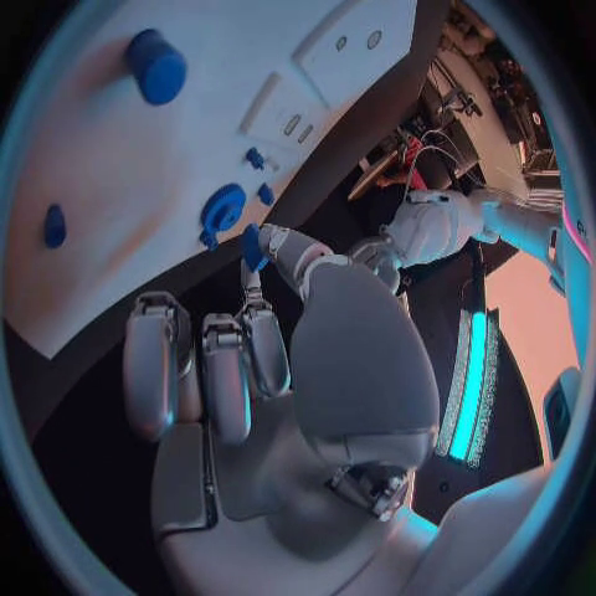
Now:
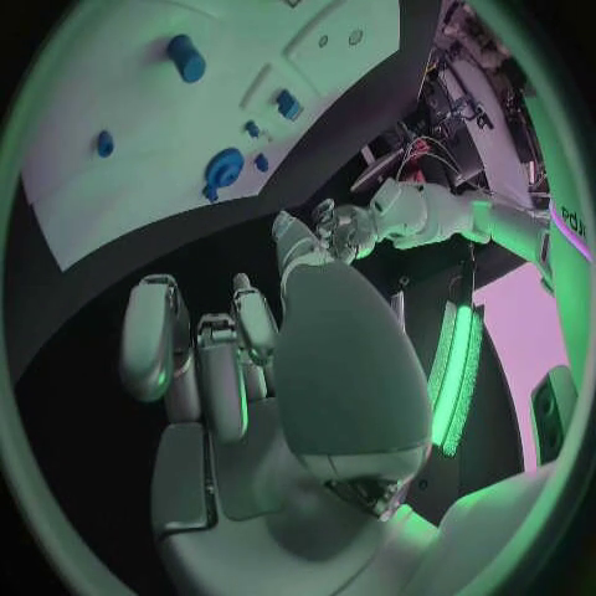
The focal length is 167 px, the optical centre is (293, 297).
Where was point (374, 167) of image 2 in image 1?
[369, 172]
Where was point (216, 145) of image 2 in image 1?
[212, 184]
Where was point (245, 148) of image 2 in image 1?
[247, 182]
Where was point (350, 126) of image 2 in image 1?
[355, 139]
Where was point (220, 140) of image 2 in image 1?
[216, 177]
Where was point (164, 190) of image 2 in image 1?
[151, 249]
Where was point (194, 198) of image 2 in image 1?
[189, 247]
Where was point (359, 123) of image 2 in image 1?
[363, 135]
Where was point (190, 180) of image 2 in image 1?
[181, 231]
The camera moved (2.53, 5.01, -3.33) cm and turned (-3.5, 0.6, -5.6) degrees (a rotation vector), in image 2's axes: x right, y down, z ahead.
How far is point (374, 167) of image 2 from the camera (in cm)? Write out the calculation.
Same point in image 1: (369, 172)
Lens distortion: too large to triangulate
Depth: about 124.5 cm
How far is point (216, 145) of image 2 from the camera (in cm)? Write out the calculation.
Same point in image 1: (212, 184)
Lens distortion: too large to triangulate
Depth: about 17.0 cm
